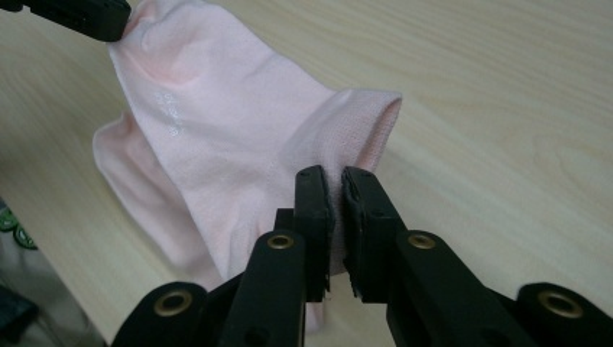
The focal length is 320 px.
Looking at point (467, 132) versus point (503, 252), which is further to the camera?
point (467, 132)

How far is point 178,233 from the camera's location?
0.19m

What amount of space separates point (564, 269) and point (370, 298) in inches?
6.06

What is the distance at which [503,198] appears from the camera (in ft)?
0.61

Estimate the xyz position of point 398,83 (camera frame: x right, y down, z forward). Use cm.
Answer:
(6.6, -6.5, 22.6)

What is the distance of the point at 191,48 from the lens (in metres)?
0.16

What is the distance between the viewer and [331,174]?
3.89 inches

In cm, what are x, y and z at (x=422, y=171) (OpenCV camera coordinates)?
(7.4, -0.1, 19.8)

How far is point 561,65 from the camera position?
21.7 cm

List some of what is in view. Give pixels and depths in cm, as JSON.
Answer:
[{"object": "sock", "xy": [217, 109], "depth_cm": 14.5}]

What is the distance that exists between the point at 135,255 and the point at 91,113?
0.13 metres

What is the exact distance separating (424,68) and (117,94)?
0.24 metres

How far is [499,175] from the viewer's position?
0.19 metres

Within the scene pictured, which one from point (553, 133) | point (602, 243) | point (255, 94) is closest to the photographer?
point (255, 94)

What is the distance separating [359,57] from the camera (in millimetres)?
239

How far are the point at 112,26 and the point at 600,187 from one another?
290 mm

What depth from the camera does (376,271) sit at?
0.07m

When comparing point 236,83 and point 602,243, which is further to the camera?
point 602,243
